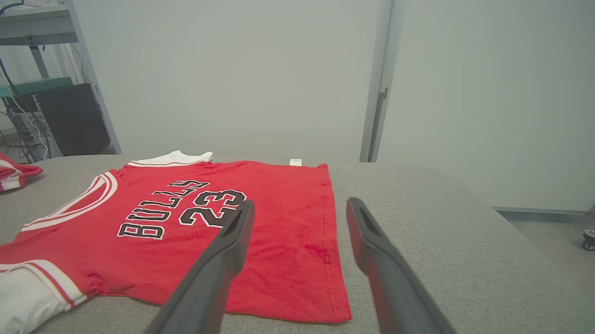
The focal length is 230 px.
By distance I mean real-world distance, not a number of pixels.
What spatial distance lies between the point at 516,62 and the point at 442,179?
0.549 meters

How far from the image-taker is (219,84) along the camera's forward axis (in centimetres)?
77.6

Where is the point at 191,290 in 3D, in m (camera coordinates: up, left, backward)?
(-0.028, 0.029, -0.062)

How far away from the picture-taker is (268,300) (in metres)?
0.227

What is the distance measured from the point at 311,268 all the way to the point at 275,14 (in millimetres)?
737

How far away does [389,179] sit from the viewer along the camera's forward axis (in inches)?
18.06

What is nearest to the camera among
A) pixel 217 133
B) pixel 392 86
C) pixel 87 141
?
pixel 392 86

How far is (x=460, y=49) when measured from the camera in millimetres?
666

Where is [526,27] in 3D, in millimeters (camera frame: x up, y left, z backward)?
(464, -664, -618)

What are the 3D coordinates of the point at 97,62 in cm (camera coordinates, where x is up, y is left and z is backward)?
(43.8, 70.1, -77.2)

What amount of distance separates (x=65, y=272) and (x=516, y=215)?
1.379 meters

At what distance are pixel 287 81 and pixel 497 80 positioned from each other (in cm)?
66.2

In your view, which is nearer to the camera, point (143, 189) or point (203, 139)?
point (143, 189)

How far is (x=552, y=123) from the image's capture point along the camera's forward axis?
73.9 centimetres

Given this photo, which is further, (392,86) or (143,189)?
(392,86)

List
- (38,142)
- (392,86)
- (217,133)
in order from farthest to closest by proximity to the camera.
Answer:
(38,142) > (217,133) > (392,86)

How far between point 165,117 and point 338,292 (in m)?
0.896

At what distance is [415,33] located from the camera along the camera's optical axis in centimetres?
65.8

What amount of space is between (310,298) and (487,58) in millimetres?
874

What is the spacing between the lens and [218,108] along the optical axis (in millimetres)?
816

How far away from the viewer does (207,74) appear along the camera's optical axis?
2.505 ft

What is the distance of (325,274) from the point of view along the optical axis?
0.818 feet

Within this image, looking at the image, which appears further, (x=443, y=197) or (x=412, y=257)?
(x=443, y=197)
